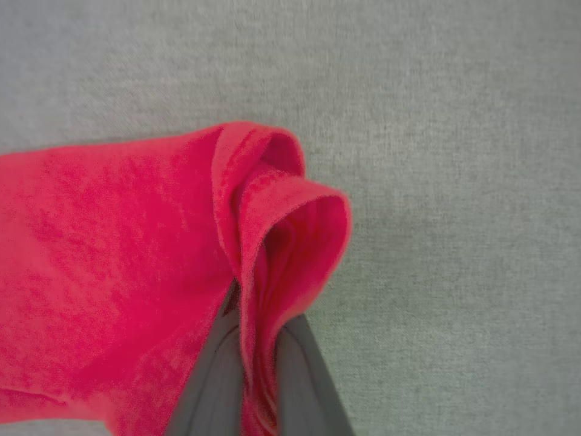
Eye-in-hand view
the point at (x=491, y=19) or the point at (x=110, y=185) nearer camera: The point at (x=110, y=185).
